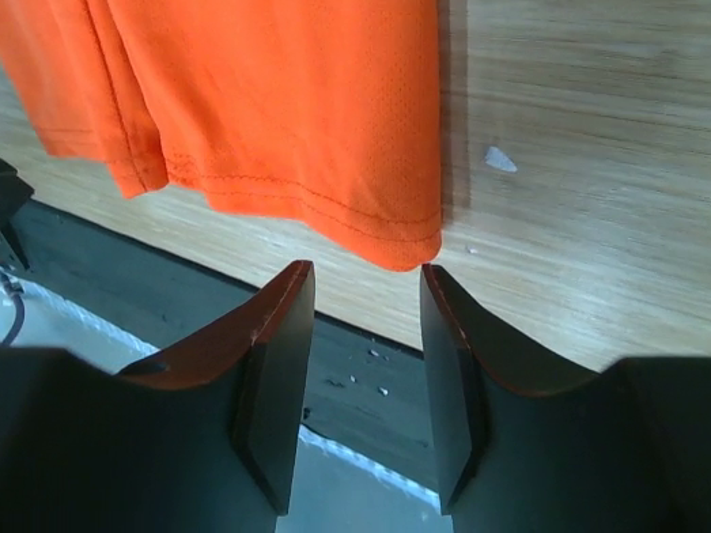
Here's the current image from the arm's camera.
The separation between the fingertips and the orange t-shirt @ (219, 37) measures 88mm.
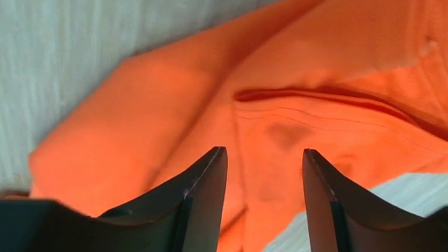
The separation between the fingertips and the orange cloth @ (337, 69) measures 52mm.
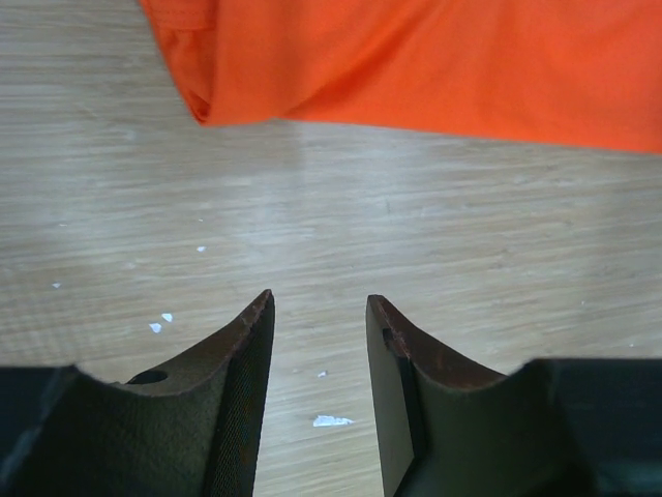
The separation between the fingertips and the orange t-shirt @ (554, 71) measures 205mm.
